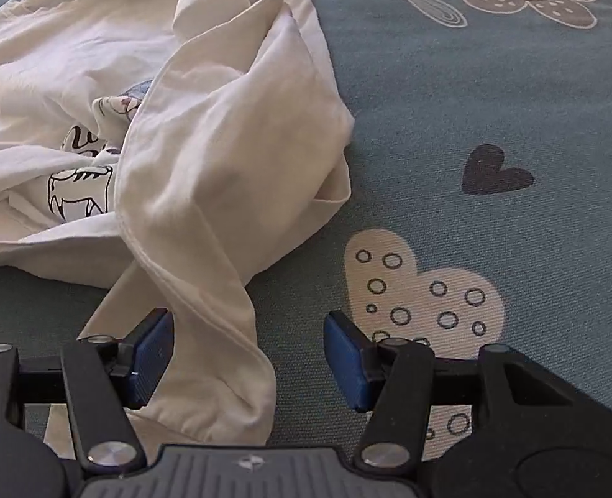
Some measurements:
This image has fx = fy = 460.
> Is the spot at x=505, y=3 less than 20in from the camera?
yep
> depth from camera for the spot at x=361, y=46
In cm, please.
29.8cm
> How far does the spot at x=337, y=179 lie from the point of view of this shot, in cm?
20.6cm
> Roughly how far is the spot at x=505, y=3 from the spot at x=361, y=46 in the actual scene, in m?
0.153m
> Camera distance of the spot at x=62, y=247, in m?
0.185m
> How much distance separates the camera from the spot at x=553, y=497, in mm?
49mm
